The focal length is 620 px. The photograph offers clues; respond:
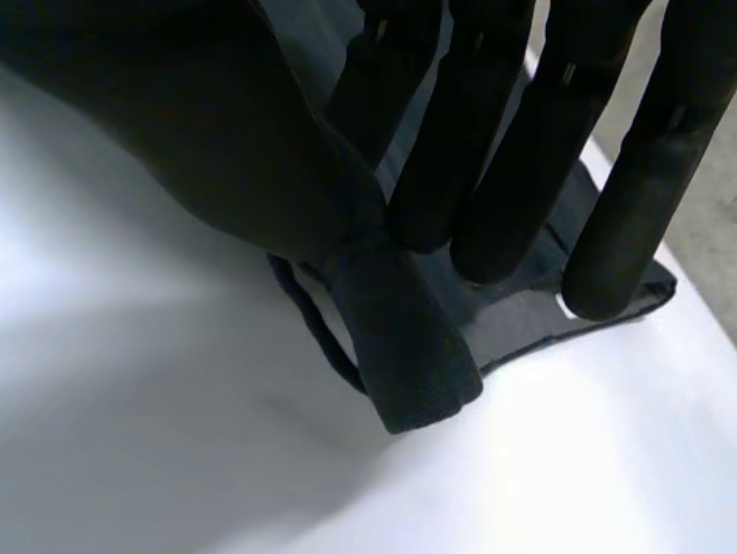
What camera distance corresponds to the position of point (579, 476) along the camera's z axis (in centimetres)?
27.7

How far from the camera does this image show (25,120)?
0.658 ft

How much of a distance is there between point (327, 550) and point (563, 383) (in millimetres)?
177

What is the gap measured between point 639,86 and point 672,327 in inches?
10.35

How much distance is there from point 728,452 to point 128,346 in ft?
1.329

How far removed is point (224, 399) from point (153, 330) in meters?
0.030

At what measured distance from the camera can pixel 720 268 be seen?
0.563 meters

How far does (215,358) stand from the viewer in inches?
7.66

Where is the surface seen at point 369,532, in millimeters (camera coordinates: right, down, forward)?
(0, 82, 192)

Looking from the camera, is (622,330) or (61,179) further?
(622,330)

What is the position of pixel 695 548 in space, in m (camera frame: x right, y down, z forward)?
(0.173, 0.144, 0.306)

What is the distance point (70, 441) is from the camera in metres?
0.156

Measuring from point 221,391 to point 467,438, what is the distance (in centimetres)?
10.5

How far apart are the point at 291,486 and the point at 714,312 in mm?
527

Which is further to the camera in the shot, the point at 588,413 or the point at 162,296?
the point at 588,413

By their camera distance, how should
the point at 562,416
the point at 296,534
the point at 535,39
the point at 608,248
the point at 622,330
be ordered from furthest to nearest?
1. the point at 535,39
2. the point at 622,330
3. the point at 562,416
4. the point at 296,534
5. the point at 608,248

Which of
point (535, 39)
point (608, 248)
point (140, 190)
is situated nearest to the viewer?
point (608, 248)

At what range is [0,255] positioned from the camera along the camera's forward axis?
171 mm

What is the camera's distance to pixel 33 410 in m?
0.155

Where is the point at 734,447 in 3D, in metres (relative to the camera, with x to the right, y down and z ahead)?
(0.263, 0.123, 0.418)

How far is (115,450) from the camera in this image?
0.161 metres

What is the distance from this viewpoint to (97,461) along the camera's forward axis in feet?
0.515
